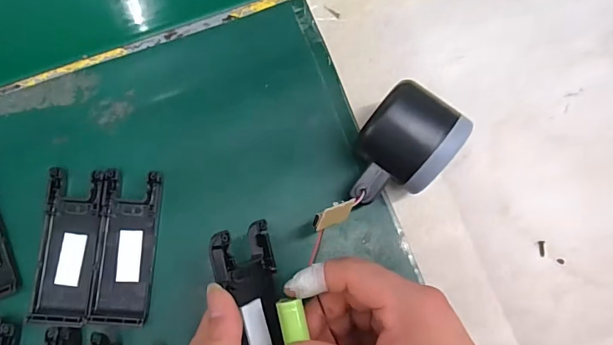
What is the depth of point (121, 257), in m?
0.291
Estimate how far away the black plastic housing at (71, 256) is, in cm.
29.7
